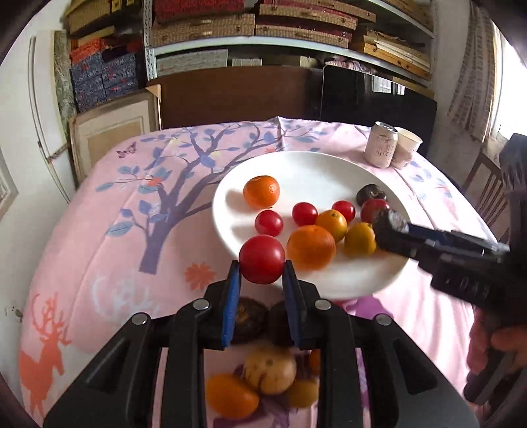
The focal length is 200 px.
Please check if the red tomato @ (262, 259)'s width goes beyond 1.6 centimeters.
yep
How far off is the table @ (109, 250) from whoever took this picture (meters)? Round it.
0.20 meters
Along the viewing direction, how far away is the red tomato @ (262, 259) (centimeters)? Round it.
11 centimeters
